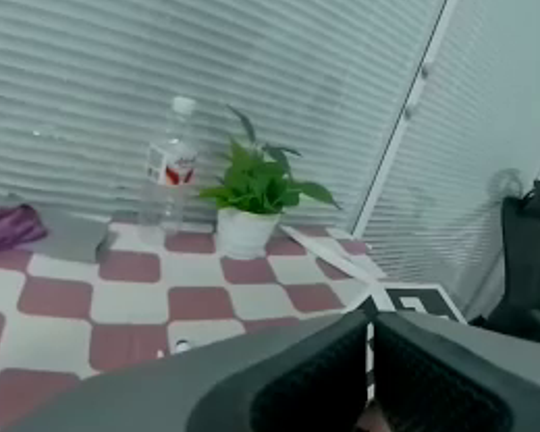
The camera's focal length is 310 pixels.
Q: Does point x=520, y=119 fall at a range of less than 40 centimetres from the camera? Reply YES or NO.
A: NO
